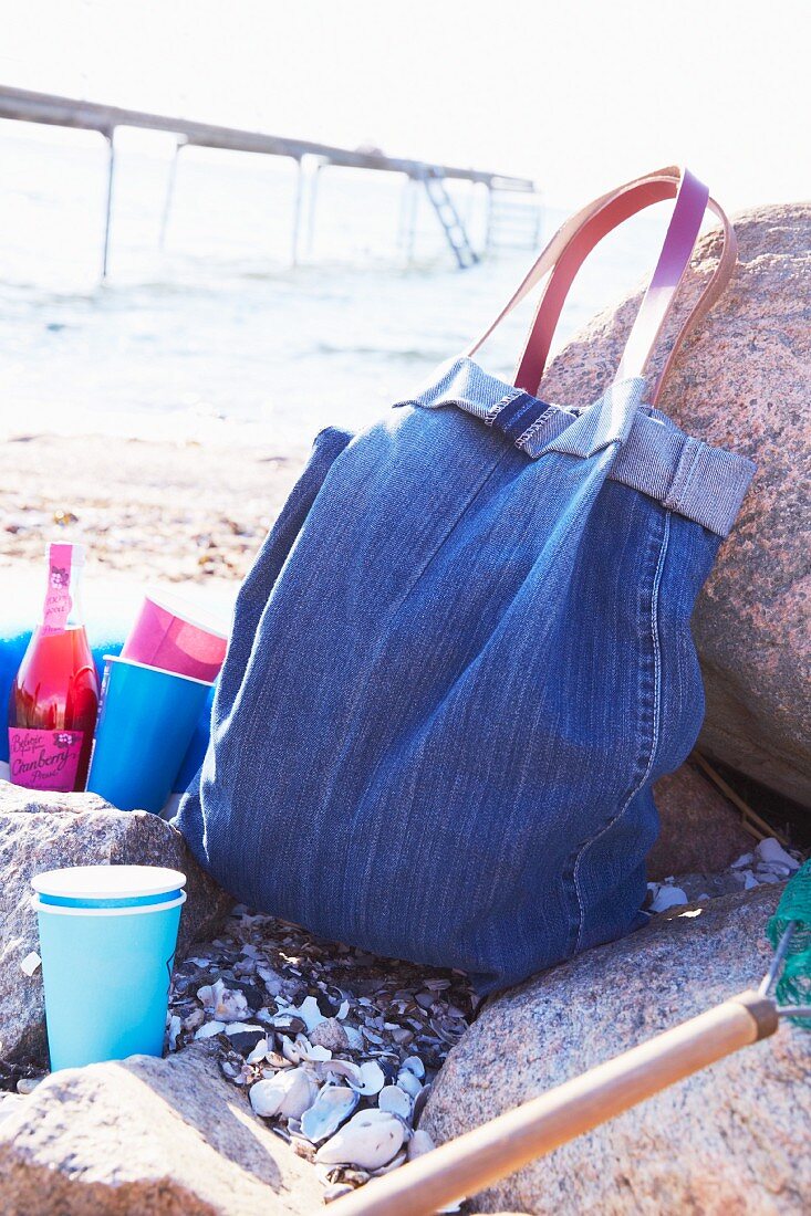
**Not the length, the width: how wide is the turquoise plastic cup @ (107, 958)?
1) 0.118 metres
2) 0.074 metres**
2) 0.074 metres

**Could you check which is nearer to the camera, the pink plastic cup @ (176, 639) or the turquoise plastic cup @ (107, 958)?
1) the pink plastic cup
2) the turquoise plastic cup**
2) the turquoise plastic cup

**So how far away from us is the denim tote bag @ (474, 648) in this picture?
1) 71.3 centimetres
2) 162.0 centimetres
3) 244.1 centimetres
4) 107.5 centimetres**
4) 107.5 centimetres

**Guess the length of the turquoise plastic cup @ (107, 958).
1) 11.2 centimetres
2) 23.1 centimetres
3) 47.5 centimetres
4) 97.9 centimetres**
1) 11.2 centimetres

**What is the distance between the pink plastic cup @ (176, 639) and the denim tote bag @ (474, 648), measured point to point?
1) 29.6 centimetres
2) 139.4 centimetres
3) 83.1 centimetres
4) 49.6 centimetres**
1) 29.6 centimetres

